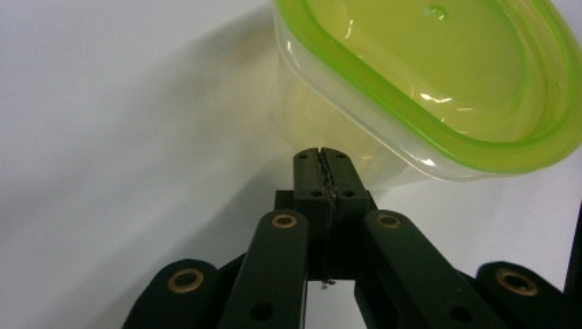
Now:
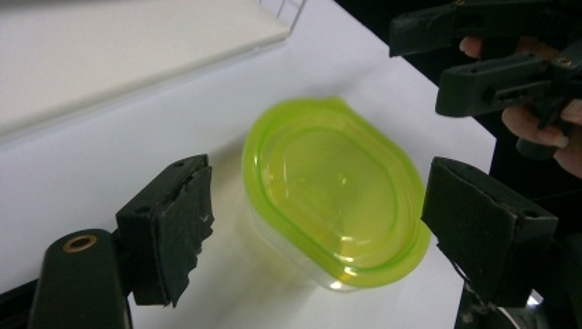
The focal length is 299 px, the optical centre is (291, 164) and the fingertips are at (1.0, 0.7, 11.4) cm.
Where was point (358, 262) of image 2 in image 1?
[479, 136]
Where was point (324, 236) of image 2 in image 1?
[416, 93]
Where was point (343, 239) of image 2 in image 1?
[447, 101]
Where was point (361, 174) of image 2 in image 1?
[463, 10]
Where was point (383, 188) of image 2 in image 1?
[501, 33]
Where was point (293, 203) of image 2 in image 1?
[360, 43]
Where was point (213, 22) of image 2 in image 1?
out of view
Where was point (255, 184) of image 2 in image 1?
[297, 6]
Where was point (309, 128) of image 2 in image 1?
out of view
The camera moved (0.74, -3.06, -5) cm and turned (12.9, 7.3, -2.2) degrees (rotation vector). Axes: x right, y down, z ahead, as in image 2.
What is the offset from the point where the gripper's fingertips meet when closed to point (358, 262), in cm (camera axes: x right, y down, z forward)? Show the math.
In image 1: (479, 136)
Lens distortion: small
Without the rotation = (479, 136) rotated by (-12.9, -7.3, 2.2) degrees = (430, 209)
Disparity in x = 430 - 358 = 72 px
Pixels from centre = 430 - 291 = 139 px
Depth = (focal length * move right - pixels from centre * move ahead) / disparity = (299 * 0.74 - 139 * (-5)) / 72 = (221.26 - (-695)) / 72 = 916.26 / 72 = 12.7 cm
Right of the camera = (x - centre x) * depth / focal length = (358 - 291) * 12.7 / 299 = 2.8 cm
Down from the camera = (y - centre y) * depth / focal length = (262 - 164) * 12.7 / 299 = 4.2 cm
Offset = (right, down, depth) - fingertips = (2.8, 4.2, 12.7) - (1.0, 0.7, 11.4) = (1.8, 3.5, 1.3) cm
Would the fingertips close on that exact spot? no
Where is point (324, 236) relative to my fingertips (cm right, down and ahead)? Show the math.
In image 1: (416, 93)
Lens distortion: small
Without the rotation = (416, 93) rotated by (-12.9, -7.3, 2.2) degrees = (372, 167)
Disparity in y = 167 - 236 = -69 px
Pixels from centre = 167 - 164 = 3 px
Depth = (focal length * move down - pixels from centre * move ahead) / disparity = (299 * (-3.06) - 3 * (-5)) / (-69) = (-914.94 - (-15)) / (-69) = -899.94 / (-69) = 13.0 cm
Right of the camera = (x - centre x) * depth / focal length = (324 - 291) * 13.0 / 299 = 1.4 cm
Down from the camera = (y - centre y) * depth / focal length = (236 - 164) * 13.0 / 299 = 3.1 cm
Offset = (right, down, depth) - fingertips = (1.4, 3.1, 13.0) - (1.0, 0.7, 11.4) = (0.4, 2.4, 1.6) cm
Would the fingertips close on that exact spot? no
